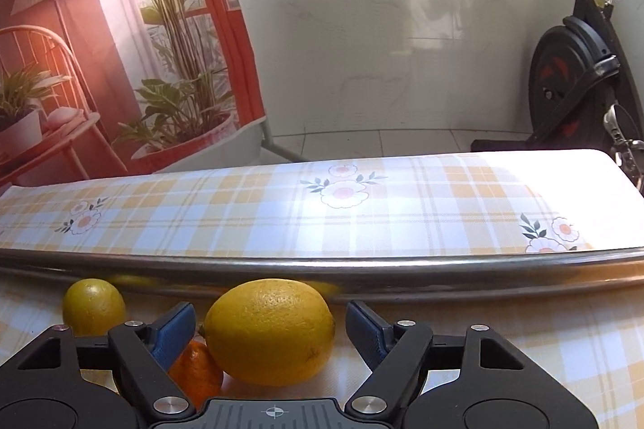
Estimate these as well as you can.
[request] Based on the image, is the large yellow citrus seen at (269, 330) less than 0.1 metres across? Write 1 for yes and 0 for no.
[reply] 1
[request] State whether the long metal rod seen at (500, 275) lies to the right or left of the large yellow citrus seen at (269, 330) as seen in the image.
[reply] right
